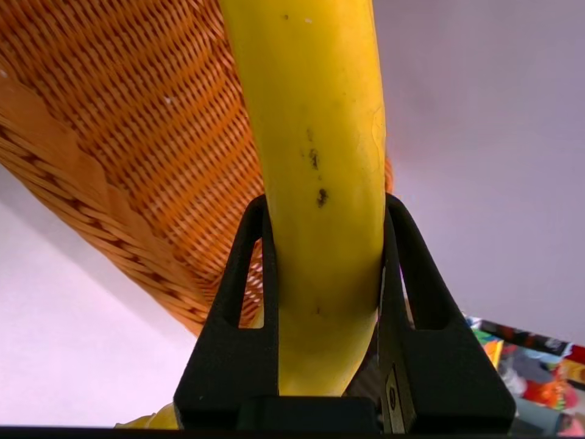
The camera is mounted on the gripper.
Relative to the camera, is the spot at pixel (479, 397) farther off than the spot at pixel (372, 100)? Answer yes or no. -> no
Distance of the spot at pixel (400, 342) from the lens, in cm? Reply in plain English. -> The estimated depth of the spot at pixel (400, 342) from the camera is 7.8 cm.
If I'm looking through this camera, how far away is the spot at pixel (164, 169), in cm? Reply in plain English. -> The spot at pixel (164, 169) appears at a camera distance of 26.6 cm.
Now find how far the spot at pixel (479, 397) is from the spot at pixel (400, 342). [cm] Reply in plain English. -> A string stretched from the spot at pixel (400, 342) to the spot at pixel (479, 397) would measure 1.6 cm.
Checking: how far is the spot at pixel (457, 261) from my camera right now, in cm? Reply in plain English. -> The distance from the camera to the spot at pixel (457, 261) is 39.9 cm.
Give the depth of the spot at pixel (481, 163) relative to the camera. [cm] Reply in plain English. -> Along the camera's viewing axis, the spot at pixel (481, 163) is 30.8 cm out.
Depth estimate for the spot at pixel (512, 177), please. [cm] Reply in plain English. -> Looking through the camera, the spot at pixel (512, 177) is about 30.5 cm away.
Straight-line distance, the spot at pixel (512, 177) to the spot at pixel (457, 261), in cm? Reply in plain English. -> In the real scene, the spot at pixel (512, 177) and the spot at pixel (457, 261) are separated by 12.0 cm, point to point.
